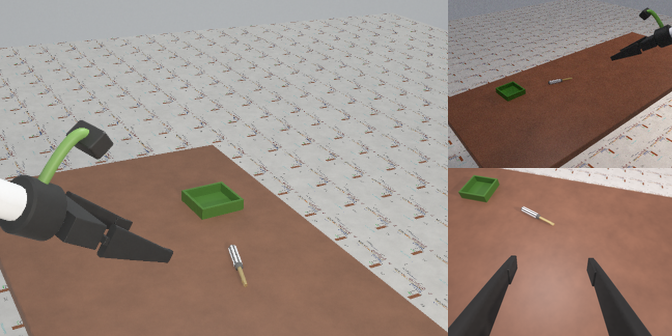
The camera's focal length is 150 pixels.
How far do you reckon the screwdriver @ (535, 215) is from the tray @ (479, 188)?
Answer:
~25.0 cm
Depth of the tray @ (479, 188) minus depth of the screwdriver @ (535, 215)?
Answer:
~7.2 cm
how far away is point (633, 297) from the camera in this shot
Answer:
~34.7 cm
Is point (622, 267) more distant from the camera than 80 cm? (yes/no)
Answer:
no
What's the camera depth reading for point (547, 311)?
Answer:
~32.7 cm
